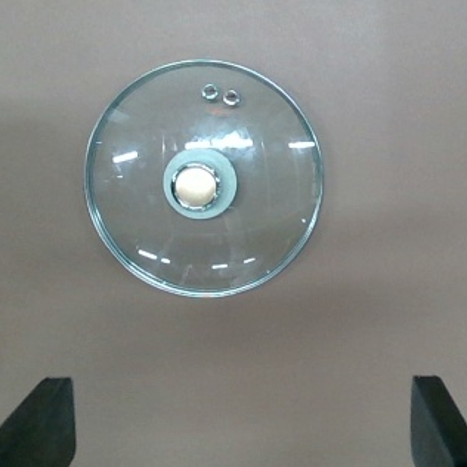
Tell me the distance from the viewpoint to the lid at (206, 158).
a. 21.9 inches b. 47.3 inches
a.
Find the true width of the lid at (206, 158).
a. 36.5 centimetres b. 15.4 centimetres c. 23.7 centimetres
c.
